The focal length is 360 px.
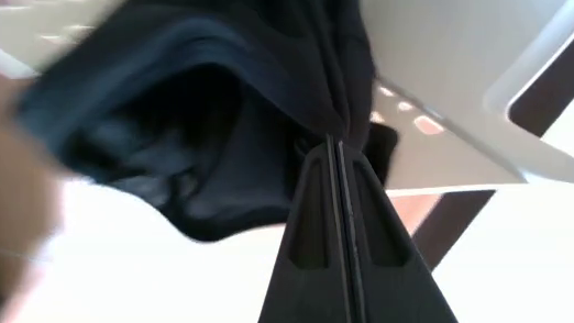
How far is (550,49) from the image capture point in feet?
0.67

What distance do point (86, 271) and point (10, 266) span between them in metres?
0.11

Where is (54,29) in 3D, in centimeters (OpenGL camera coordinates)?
(-12.5, 7.2, -19.9)

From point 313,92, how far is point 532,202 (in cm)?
44.8

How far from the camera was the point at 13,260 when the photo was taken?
590 millimetres

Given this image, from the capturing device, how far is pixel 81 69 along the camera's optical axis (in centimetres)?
16.0

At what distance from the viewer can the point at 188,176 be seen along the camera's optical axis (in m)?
0.19

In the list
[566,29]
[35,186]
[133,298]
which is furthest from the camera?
[133,298]

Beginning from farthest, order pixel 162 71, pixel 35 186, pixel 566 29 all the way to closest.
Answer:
pixel 35 186 > pixel 566 29 > pixel 162 71

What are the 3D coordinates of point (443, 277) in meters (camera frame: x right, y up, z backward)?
(0.252, -0.186, -0.550)

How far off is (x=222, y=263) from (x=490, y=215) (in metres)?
0.44

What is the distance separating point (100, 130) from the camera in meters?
0.18

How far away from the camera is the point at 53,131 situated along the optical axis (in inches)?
6.79

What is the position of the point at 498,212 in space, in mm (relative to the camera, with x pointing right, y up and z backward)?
(312, -75, -501)

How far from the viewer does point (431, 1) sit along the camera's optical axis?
31.5cm

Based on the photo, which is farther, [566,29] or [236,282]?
[236,282]

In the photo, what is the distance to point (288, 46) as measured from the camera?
178 millimetres

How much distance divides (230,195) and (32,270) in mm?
595

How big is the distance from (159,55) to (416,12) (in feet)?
0.85

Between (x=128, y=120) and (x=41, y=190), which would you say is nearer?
(x=128, y=120)

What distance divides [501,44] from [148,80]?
22.5 centimetres

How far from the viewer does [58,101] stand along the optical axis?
0.542 feet
